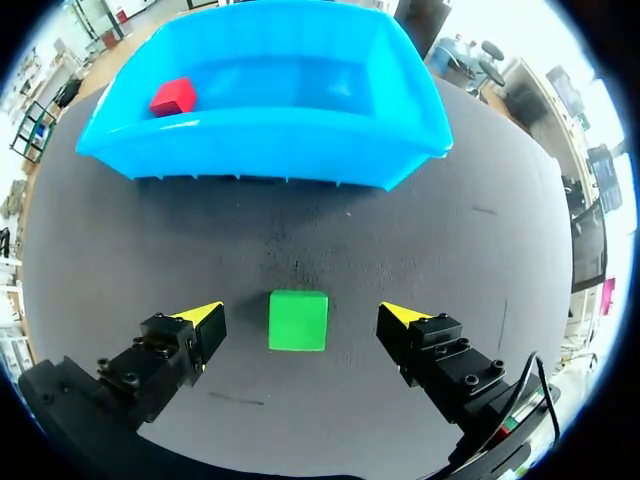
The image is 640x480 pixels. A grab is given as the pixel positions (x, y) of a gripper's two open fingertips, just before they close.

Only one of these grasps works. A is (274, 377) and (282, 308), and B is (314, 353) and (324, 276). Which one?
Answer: B

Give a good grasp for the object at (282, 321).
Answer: [[256, 311], [341, 315]]

